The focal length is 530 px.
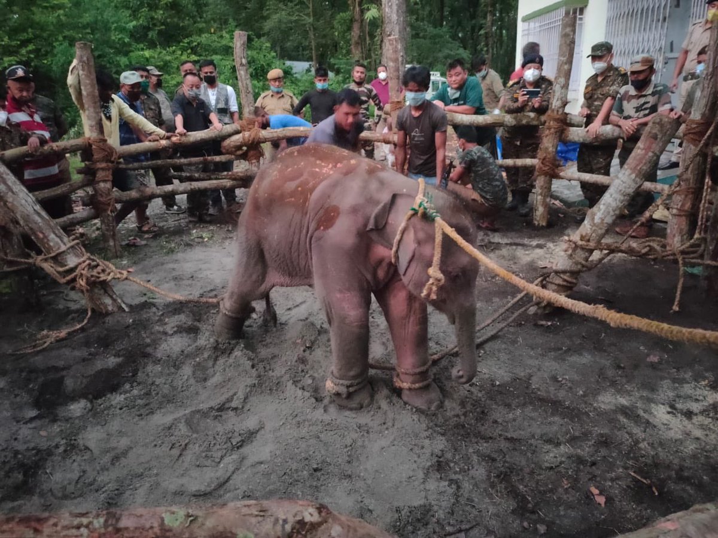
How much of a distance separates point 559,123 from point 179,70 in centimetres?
1350

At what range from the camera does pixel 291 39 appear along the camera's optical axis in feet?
78.4

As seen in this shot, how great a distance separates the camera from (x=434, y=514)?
262 centimetres

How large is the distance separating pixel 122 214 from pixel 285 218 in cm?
405

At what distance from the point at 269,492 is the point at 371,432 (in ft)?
2.35

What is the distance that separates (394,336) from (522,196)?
482 centimetres

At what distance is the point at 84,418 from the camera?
134 inches

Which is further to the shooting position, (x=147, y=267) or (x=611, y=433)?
(x=147, y=267)

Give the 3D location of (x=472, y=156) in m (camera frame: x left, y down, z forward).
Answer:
(-1.30, -1.28, 6.09)

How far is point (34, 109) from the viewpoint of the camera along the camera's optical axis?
569cm

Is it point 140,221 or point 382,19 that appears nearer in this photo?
point 140,221

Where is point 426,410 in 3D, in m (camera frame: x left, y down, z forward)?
(-0.43, 0.90, 3.38)

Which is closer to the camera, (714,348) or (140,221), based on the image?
(714,348)

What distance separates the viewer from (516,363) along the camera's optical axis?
3.92 m

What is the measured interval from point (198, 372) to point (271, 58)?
17.1 meters

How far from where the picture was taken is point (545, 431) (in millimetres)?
3162

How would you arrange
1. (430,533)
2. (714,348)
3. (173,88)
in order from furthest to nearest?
1. (173,88)
2. (714,348)
3. (430,533)

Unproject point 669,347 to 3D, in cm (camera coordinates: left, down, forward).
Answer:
(-233, 59, 400)

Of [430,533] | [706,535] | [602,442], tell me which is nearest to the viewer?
[706,535]

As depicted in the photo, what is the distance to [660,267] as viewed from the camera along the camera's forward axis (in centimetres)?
537

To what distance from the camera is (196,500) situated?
2707 mm

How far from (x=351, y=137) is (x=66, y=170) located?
375 cm

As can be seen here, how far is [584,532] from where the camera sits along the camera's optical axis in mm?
2498
